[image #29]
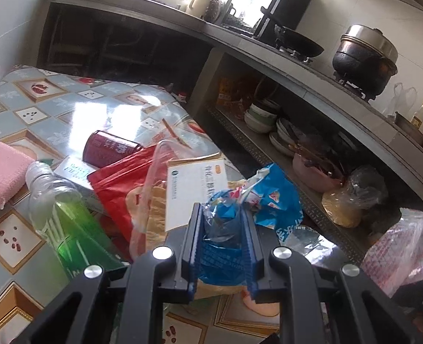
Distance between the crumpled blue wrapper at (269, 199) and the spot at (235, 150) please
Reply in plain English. I get 143 centimetres.
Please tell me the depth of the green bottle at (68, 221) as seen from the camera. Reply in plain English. 17 centimetres, roughly.
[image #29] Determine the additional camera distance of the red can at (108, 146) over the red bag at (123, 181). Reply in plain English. 4 centimetres more distance.
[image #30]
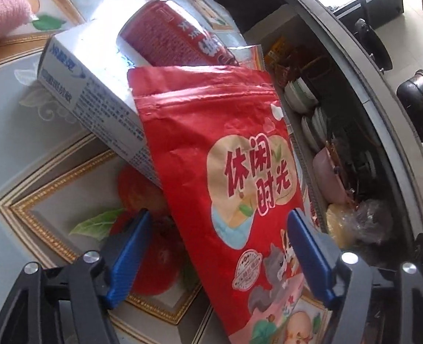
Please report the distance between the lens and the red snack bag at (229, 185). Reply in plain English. Maybe 12 centimetres.
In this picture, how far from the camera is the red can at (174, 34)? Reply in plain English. That's 12 centimetres.
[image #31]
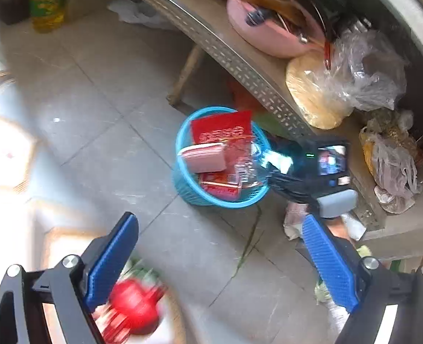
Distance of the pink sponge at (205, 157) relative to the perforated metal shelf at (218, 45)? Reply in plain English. Estimated: 24 centimetres.
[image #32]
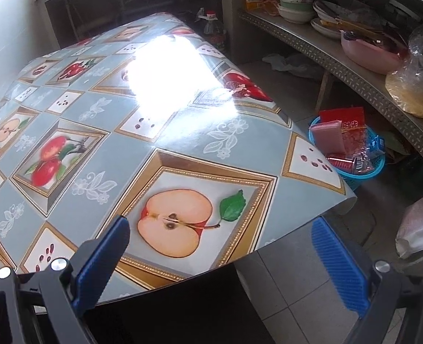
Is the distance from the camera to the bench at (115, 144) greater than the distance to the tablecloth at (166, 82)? No
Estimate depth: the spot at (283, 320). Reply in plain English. The spot at (283, 320) sits about 50 centimetres away.
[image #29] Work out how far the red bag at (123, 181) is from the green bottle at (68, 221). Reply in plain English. Close to 9 centimetres.
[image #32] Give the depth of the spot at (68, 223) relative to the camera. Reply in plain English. 20 centimetres or so.
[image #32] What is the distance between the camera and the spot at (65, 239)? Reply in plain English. Looks like 18 centimetres.
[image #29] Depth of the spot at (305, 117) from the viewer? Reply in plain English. About 124 centimetres from the camera.
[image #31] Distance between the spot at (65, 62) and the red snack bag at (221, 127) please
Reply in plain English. My estimate is 64 centimetres.
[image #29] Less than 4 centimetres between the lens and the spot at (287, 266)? No
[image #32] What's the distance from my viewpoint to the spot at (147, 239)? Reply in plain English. The depth is 18 centimetres.
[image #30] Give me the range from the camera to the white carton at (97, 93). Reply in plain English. 10 centimetres.
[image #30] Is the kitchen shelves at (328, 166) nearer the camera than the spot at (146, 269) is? No
